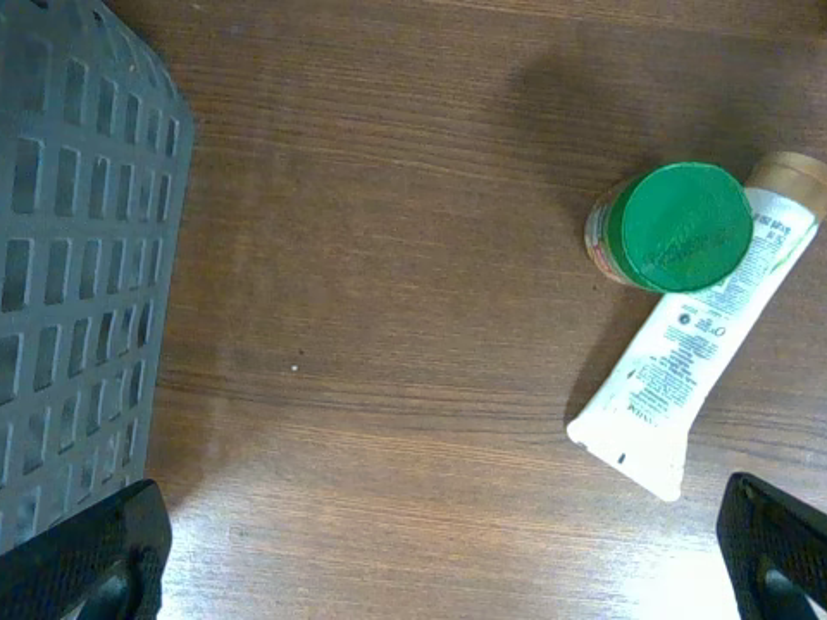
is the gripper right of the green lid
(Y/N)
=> N
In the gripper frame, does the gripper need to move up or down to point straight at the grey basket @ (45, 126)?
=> up
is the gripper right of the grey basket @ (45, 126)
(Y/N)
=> Y
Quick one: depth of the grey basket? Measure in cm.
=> 20.9 centimetres
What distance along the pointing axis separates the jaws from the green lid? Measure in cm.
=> 19.9 centimetres
